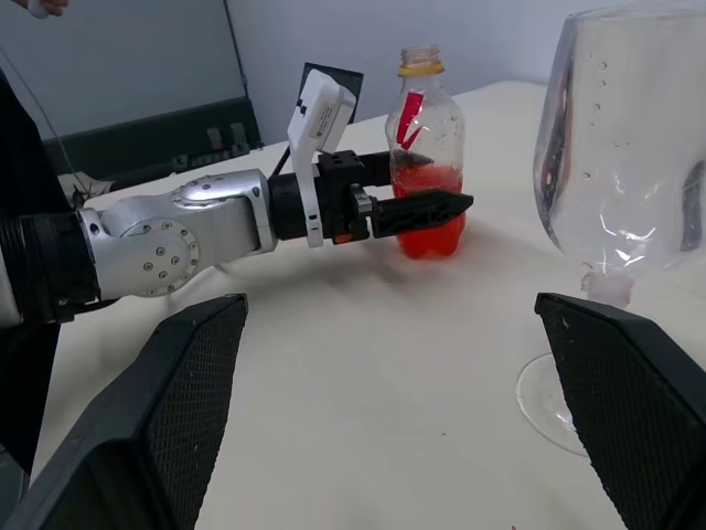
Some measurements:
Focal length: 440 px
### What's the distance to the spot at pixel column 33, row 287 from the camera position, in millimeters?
Looking through the camera, the spot at pixel column 33, row 287 is about 247 millimeters away.

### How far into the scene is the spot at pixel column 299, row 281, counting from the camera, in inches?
The range from the camera to the spot at pixel column 299, row 281 is 14.0 inches.

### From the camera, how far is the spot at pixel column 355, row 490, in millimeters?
From the viewpoint of this photo, the spot at pixel column 355, row 490 is 201 millimeters away.

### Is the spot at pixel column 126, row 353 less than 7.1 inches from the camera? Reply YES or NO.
NO

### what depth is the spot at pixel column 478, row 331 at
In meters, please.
The spot at pixel column 478, row 331 lies at roughly 0.279 meters from the camera.

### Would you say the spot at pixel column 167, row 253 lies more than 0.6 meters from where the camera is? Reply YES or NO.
NO

